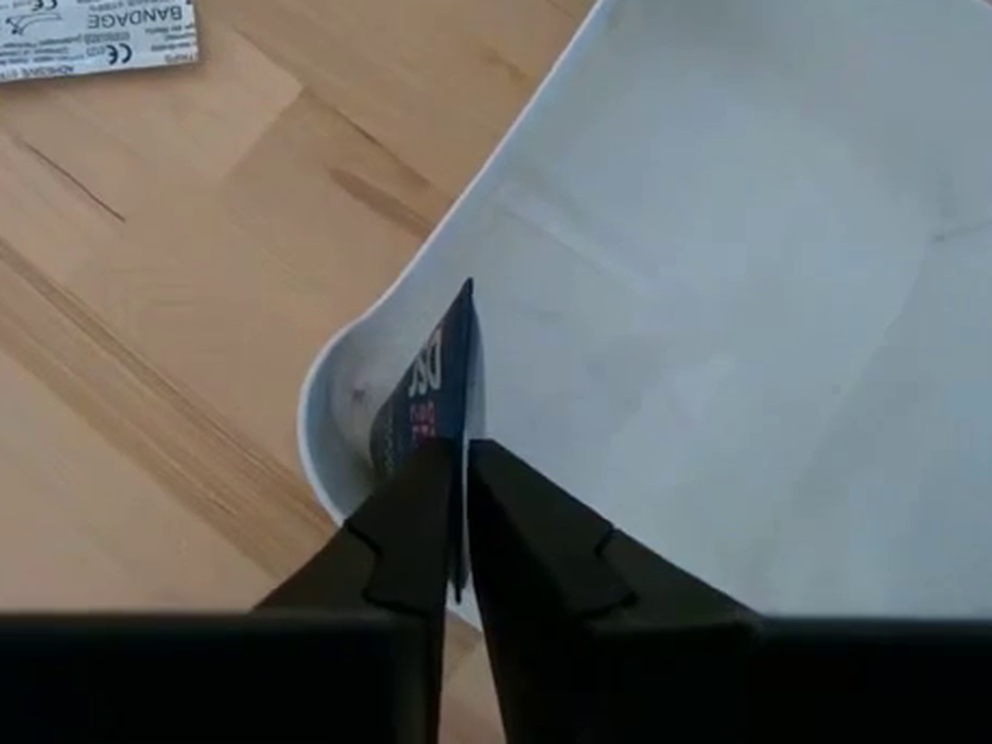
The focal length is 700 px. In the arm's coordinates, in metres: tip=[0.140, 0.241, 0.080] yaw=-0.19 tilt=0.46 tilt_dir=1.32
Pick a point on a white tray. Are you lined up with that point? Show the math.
White tray: at (768, 234)
Where the gripper would land: (422, 449)
Offset right in the image ~ 0.107 m
Offset up in the image ~ 0.066 m
Image right, in the arm's axes = (cos(yaw), sin(yaw)) = (cos(-0.19), sin(-0.19)) = (0.982, -0.189)
Image up, in the arm's axes = (-sin(yaw), cos(yaw)) = (0.189, 0.982)
Move = offset right * image right + offset up * image up = 0.107 * (0.982, -0.189) + 0.066 * (0.189, 0.982) = (0.118, 0.045) m
Target = tip + move = (0.140, 0.241) + (0.118, 0.045) = (0.258, 0.286) m
Length of the move = sqrt(0.118**2 + 0.045**2) = 0.126 m
Lined up (within 0.02 m)? 0.126 >= 0.02, so no
